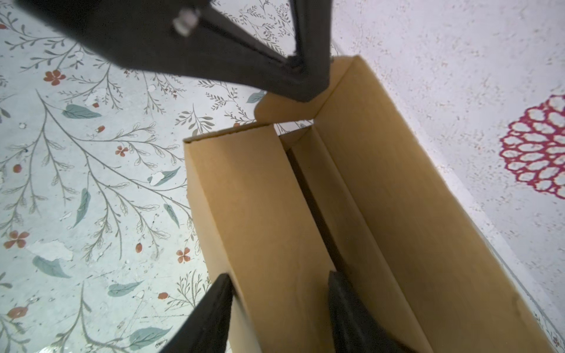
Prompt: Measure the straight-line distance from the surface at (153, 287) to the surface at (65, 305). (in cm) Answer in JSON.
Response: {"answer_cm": 6.3}

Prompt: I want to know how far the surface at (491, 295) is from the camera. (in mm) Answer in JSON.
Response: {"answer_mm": 80}

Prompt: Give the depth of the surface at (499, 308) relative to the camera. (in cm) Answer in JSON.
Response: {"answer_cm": 7.9}

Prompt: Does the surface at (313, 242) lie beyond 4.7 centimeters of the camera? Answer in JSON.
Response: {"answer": true}

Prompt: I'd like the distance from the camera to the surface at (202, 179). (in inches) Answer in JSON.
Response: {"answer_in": 3.7}

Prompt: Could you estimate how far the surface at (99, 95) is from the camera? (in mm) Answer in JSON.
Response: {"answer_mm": 231}

